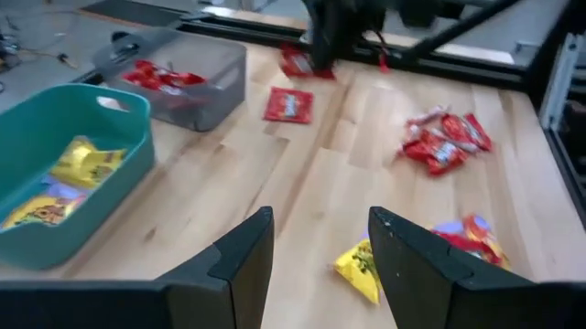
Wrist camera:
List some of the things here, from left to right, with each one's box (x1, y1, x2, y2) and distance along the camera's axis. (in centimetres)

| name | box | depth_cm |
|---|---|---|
| teal plastic bin | [0, 84, 155, 270] | 34.5 |
| yellow candy packet | [2, 196, 84, 229] | 30.3 |
| yellow candy packet | [50, 136, 125, 189] | 33.5 |
| clear gray plastic bin | [93, 28, 246, 132] | 40.0 |
| red candy packet | [264, 87, 313, 124] | 48.2 |
| yellow candy packet | [334, 239, 381, 304] | 26.5 |
| red candy packet | [403, 130, 467, 176] | 38.3 |
| red candy packet | [441, 113, 492, 152] | 43.5 |

